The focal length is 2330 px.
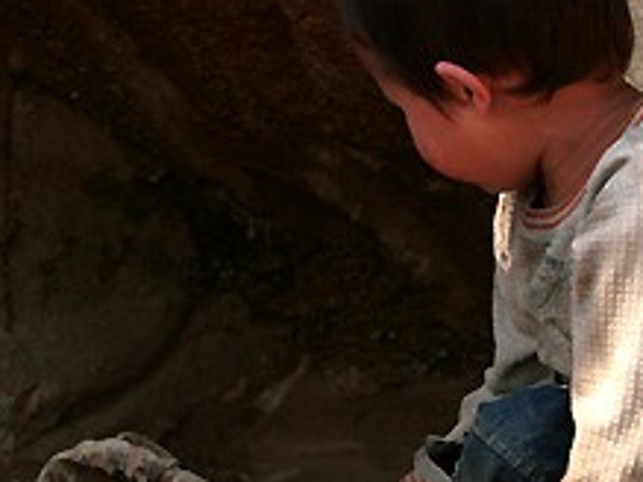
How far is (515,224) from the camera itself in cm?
206

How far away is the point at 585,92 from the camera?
6.46ft

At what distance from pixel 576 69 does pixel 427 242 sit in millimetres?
1340

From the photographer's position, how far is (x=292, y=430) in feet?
11.4

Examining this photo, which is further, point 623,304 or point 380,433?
point 380,433

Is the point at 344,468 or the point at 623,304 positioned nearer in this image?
the point at 623,304

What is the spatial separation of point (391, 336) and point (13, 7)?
0.78 metres

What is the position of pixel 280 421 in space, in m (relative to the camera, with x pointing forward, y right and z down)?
(3.48, -0.06, 0.27)

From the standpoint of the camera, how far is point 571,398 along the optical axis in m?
1.95

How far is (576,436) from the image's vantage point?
6.18 feet

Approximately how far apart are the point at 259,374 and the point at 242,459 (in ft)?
0.51

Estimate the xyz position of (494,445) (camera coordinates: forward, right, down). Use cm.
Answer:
(202, 15, 18)

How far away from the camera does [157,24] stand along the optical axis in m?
3.03

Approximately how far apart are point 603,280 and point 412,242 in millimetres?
1451

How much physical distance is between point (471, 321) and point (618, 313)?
1.52 meters

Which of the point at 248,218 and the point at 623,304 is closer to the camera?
the point at 623,304

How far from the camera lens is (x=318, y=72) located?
2.98 metres

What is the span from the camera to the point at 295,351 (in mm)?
3522

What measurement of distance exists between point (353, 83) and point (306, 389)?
27.0 inches

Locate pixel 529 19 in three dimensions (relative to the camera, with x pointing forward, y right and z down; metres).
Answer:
(1.91, 0.17, -0.18)

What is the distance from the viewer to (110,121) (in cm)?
328
